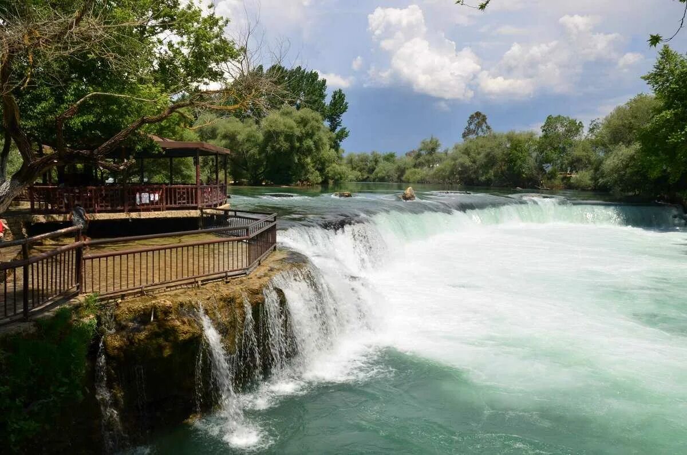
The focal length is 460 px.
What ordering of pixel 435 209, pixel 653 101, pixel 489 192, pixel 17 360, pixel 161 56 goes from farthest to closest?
pixel 489 192 → pixel 653 101 → pixel 435 209 → pixel 161 56 → pixel 17 360

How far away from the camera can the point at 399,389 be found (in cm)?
872

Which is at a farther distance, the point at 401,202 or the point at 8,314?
the point at 401,202

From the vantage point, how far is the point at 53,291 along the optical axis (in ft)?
22.9

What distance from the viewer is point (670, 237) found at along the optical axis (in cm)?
2912

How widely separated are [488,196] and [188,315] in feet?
126

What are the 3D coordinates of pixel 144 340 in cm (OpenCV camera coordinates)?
(-298, 170, 688)

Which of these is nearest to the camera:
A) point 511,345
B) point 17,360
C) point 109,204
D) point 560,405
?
point 17,360

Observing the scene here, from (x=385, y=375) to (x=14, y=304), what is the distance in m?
6.45

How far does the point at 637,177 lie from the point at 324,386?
42.6m

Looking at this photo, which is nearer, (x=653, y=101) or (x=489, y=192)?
(x=653, y=101)

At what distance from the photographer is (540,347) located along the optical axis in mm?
10727

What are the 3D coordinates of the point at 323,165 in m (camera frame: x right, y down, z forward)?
(-2.65, -8.37, 61.66)

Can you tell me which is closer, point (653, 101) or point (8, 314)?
point (8, 314)

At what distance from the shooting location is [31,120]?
12305 mm

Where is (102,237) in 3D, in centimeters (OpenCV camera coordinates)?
(-776, 31, 1481)

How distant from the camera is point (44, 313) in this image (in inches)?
246

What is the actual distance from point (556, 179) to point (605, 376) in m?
60.9

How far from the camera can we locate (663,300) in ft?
48.8

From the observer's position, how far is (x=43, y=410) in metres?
5.67

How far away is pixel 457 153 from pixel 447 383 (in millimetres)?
73236

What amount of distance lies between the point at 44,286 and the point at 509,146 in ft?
239

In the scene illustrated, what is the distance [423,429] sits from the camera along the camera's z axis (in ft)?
24.7
